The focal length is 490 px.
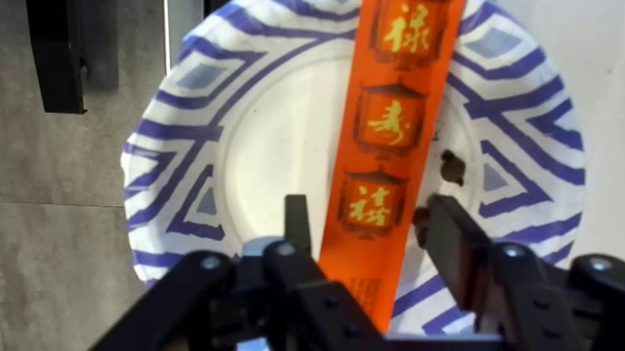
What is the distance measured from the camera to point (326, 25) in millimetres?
156

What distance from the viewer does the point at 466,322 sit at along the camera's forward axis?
185 mm

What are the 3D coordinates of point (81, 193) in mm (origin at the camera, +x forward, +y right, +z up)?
(1109, -539, -42)

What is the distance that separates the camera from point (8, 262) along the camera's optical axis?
1.158m

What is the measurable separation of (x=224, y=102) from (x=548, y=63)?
10.3cm

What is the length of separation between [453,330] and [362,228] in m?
0.060

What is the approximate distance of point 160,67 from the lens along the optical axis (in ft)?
3.365

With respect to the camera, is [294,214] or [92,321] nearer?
[294,214]

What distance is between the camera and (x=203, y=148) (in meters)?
0.178

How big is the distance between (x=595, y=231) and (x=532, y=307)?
136mm

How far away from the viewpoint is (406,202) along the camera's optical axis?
0.161 metres

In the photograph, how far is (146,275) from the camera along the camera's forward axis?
0.165 metres

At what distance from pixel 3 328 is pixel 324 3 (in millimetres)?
1418

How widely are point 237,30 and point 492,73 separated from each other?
8.1 centimetres

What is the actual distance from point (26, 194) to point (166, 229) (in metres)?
1.121

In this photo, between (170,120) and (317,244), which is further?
(317,244)

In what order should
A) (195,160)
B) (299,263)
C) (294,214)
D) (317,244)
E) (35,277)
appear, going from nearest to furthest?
(299,263)
(294,214)
(195,160)
(317,244)
(35,277)

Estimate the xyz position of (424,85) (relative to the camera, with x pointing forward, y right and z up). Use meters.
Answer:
(0.148, 0.033, 0.027)

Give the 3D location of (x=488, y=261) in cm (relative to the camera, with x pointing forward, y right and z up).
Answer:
(12.7, 4.4, -2.2)

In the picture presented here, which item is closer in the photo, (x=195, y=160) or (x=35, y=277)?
(x=195, y=160)

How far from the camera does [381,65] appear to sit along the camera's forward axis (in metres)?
0.144

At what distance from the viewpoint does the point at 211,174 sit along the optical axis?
0.189 m

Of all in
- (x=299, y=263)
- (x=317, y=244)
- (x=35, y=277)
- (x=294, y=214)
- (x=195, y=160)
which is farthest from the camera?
(x=35, y=277)
